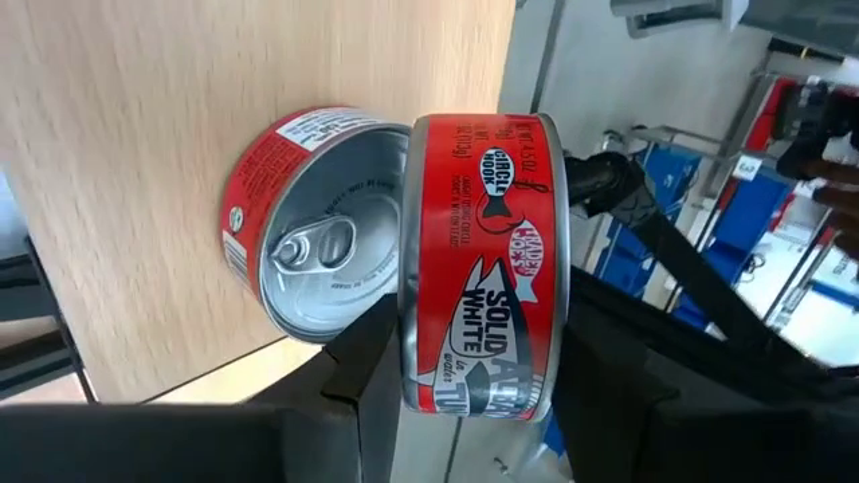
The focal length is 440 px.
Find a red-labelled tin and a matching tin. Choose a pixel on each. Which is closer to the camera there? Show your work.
Red-labelled tin: at (485, 262), depth ≈ 8.5 cm
Matching tin: at (312, 220), depth ≈ 13.5 cm
Depths: 8.5 < 13.5
Closer to the camera: red-labelled tin
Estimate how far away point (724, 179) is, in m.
2.824
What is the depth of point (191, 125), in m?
0.127
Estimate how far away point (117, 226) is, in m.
0.124
